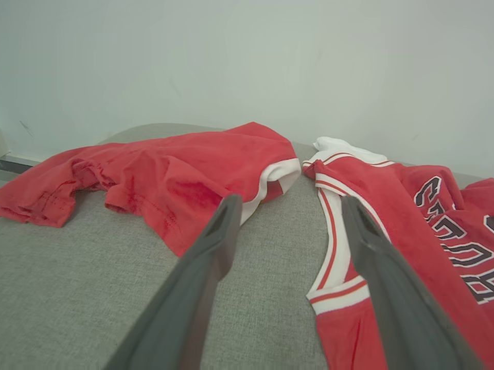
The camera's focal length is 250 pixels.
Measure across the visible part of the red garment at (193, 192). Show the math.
Real size ≈ 27.0 cm
Endpoints: (12, 219), (297, 177)
Apparent size = √((297 − 12)² + (219 − 177)²) = 288 px
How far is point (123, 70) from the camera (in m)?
0.580
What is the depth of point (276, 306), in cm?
18.4
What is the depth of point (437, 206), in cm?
28.0
